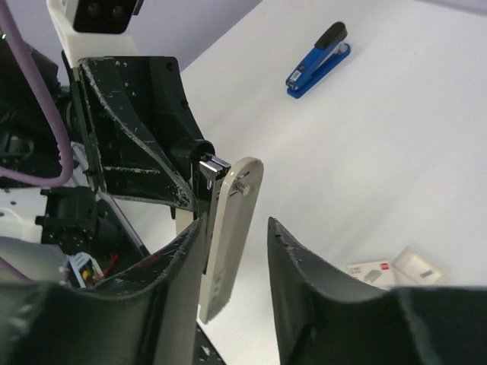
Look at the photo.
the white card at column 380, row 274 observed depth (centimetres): 36.8
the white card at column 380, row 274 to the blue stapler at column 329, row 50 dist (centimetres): 39.2
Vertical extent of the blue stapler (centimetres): 6.0
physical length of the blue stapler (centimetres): 14.7
